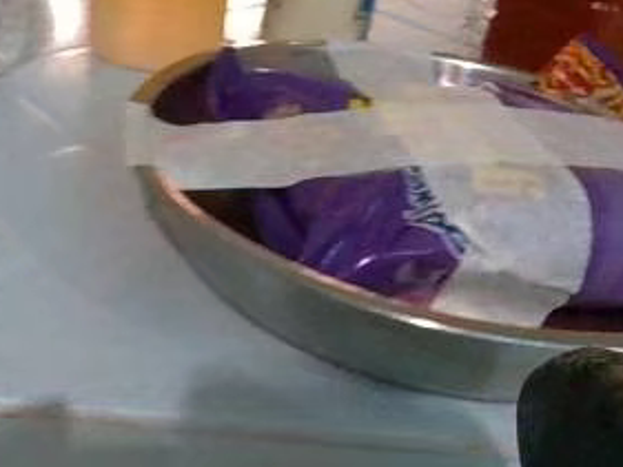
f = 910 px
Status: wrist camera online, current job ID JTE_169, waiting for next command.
What is the depth value of the spot at pixel (335, 226) in centimeters? Leave out the unit.
18.9
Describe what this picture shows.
A metal bowl holding shiny purple packaging, with strips of pale tape across it, sits on a pale surface with other items behind it.
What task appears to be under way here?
It looks like a gripper is handling packets in or near a metal bowl, though the exact task isn't clear.
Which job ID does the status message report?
The reported job ID is JTE_169.
farther from camera: the purple packet seen at (355, 229) than the spot at pixel (78, 204)? (Y/N)
N
Where along the depth axis is the spot at pixel (271, 432), counting from the camera in centimeters? Leave out the unit.
17.1
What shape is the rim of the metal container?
The rim is rounded.
